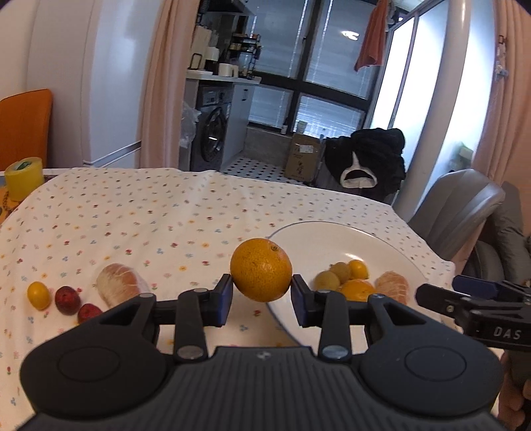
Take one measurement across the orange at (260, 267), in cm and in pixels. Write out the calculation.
True size ≈ 4.0 cm
Edges: (250, 239), (272, 300)
Apparent size = √((272 − 250)² + (300 − 239)²) = 65 px
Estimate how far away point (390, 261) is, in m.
0.283
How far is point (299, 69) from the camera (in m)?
2.281
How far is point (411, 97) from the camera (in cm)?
132.2
